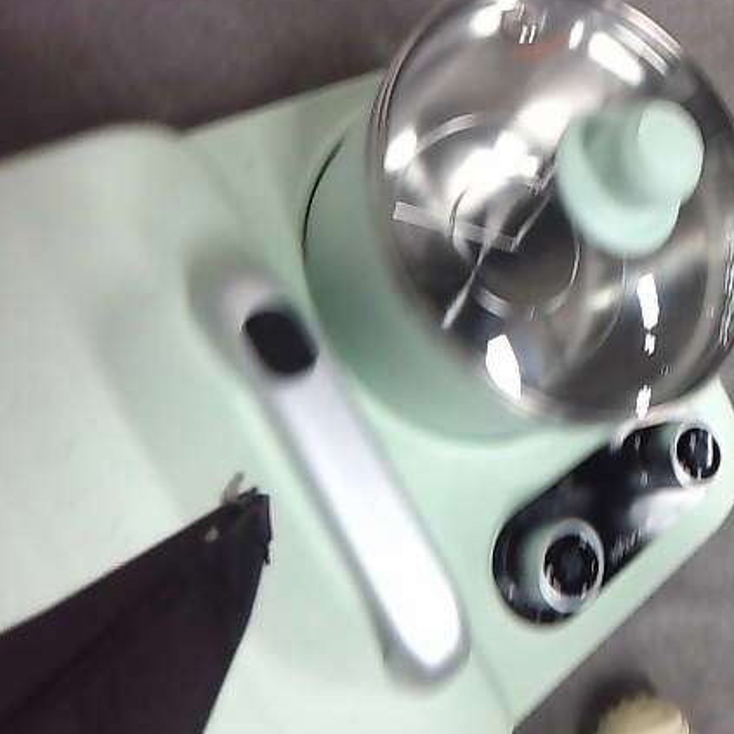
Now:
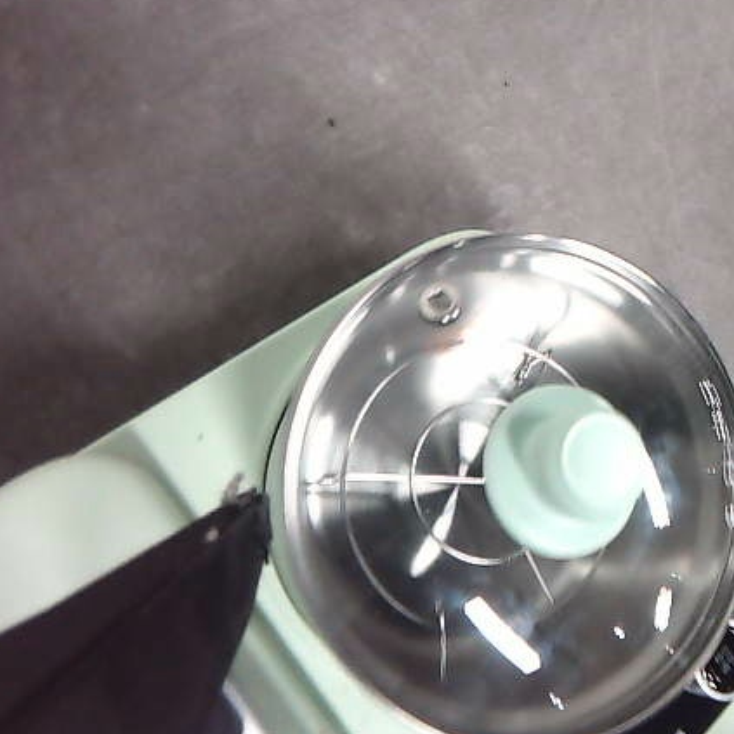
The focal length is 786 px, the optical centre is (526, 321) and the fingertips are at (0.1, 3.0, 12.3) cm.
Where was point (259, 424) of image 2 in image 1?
[302, 170]
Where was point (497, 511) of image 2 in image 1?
[569, 207]
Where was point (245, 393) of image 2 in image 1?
[294, 138]
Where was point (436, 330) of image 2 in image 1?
[511, 50]
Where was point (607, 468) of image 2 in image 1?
[680, 146]
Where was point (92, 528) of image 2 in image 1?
[168, 201]
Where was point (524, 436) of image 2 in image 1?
[597, 136]
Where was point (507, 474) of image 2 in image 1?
[579, 170]
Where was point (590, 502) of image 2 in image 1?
[664, 179]
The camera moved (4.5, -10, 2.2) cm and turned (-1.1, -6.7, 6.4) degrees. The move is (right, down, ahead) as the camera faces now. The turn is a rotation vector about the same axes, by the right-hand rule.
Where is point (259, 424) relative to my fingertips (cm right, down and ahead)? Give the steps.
Same point in image 1: (302, 170)
Lens distortion: small
With the camera's turn undone = (302, 170) rotated by (1.1, 6.7, -6.4) degrees = (382, 179)
Parallax in y = 179 − 424 = -245 px
Pixels from centre = 179 − 321 = -142 px
Depth = (focal length × move down − pixels from centre × move ahead) / parallax = (786 × (-10) − (-142) × 2.2) / (-245) = (-7860 − (-312.4)) / (-245) = -7547.6 / (-245) = 30.8 cm
Right of the camera = (x − centre x) × depth / focal length = (259 − 526) × 30.8 / 786 = -10.5 cm
Down from the camera = (y − centre y) × depth / focal length = (424 − 321) × 30.8 / 786 = 4.0 cm
From the fingertips = (right, down, depth) − fingertips = (-10.5, 4.0, 30.8) − (0.1, 3.0, 12.3) = (-10.6, 1.0, 18.5) cm
Between the fingers? no
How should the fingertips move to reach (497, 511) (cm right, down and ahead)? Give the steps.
Same point in image 1: (569, 207)
Lens distortion: small
With the camera's turn undone = (569, 207) rotated by (1.1, 6.7, -6.4) degrees = (648, 181)
Parallax in y = 181 − 511 = -330 px
Pixels from centre = 181 − 321 = -140 px
Depth = (focal length × move down − pixels from centre × move ahead) / parallax = (786 × (-10) − (-140) × 2.2) / (-330) = (-7860 − (-308)) / (-330) = -7552 / (-330) = 22.9 cm
Right of the camera = (x − centre x) × depth / focal length = (497 − 526) × 22.9 / 786 = -0.8 cm
Down from the camera = (y − centre y) × depth / focal length = (511 − 321) × 22.9 / 786 = 5.5 cm
From the fingertips = (right, down, depth) − fingertips = (-0.8, 5.5, 22.9) − (0.1, 3.0, 12.3) = (-0.9, 2.5, 10.6) cm
Between the fingers? no
